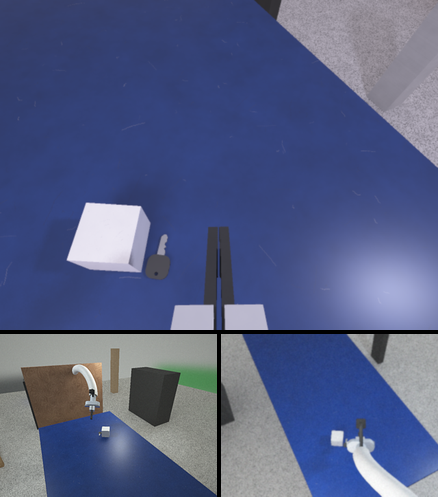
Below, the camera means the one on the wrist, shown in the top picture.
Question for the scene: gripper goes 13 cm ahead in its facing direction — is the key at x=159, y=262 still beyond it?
Nope
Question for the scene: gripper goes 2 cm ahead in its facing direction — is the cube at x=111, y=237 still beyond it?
Yep
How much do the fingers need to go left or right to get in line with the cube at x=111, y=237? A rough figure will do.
10 cm to the left or so.
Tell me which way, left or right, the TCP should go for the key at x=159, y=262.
Left, that's it.
